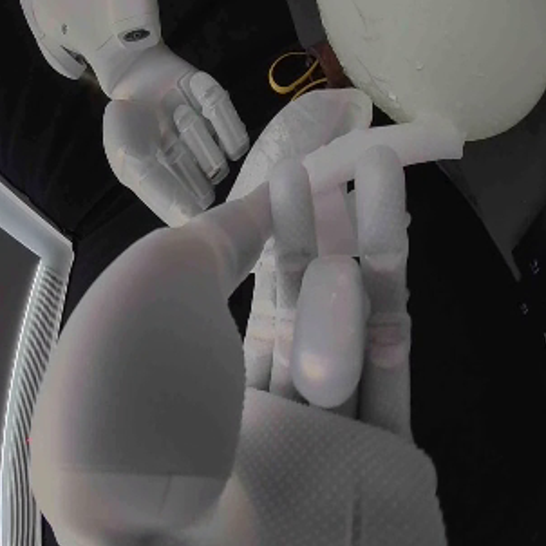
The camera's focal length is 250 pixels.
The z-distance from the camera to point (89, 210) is 113 centimetres.
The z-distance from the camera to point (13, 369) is 69 centimetres.
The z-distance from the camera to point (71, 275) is 113 centimetres.
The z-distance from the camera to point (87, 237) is 118 centimetres.
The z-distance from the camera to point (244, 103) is 96 centimetres.
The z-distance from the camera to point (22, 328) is 79 centimetres.
